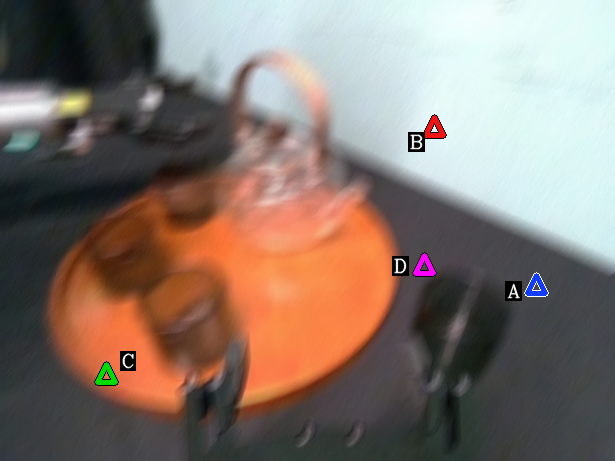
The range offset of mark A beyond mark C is 7.3 cm.
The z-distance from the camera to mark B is 48.7 cm.
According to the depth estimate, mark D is 39.4 cm from the camera.
